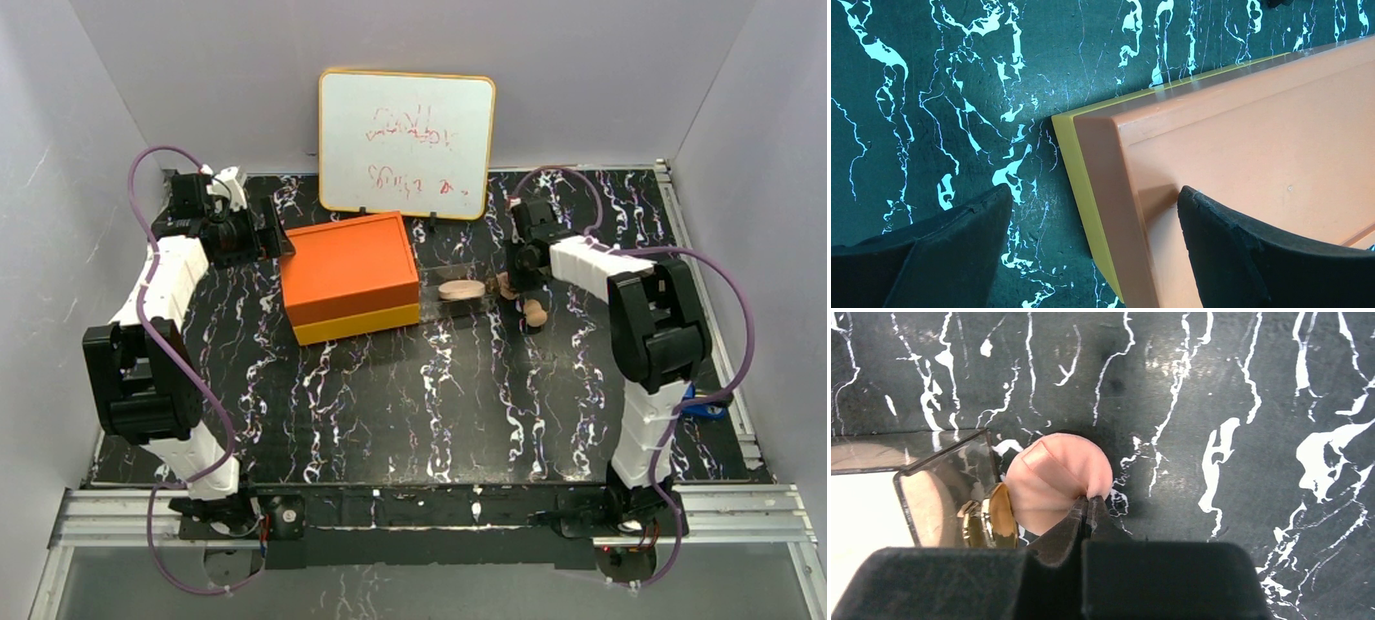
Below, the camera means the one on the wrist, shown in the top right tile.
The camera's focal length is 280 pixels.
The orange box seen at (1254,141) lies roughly 99 millimeters from the fingertips.
